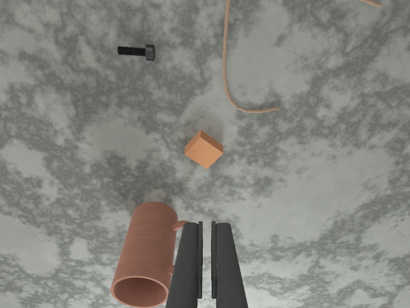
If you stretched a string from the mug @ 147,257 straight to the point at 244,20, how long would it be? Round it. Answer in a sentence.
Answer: Measured in 3D, the distance from the mug @ 147,257 to the point at 244,20 is 27 centimetres.
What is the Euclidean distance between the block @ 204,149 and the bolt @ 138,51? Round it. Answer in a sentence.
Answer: The distance of the block @ 204,149 from the bolt @ 138,51 is about 12 centimetres.
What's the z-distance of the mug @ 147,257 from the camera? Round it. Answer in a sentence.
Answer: The picture puts the mug @ 147,257 at a depth of 33 centimetres.
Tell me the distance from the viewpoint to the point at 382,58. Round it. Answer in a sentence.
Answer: Along the camera's viewing axis, the point at 382,58 is 29 centimetres out.
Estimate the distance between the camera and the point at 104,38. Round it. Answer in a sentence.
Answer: In camera coordinates, the point at 104,38 has a depth of 28 centimetres.
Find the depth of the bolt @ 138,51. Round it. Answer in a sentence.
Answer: The range from the camera to the bolt @ 138,51 is 27 centimetres.
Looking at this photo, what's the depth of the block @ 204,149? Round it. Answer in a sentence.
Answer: The distance between the lens and the block @ 204,149 is 33 centimetres.
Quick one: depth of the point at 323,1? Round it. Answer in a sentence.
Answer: Seen from the camera, the point at 323,1 lies at a depth of 26 centimetres.
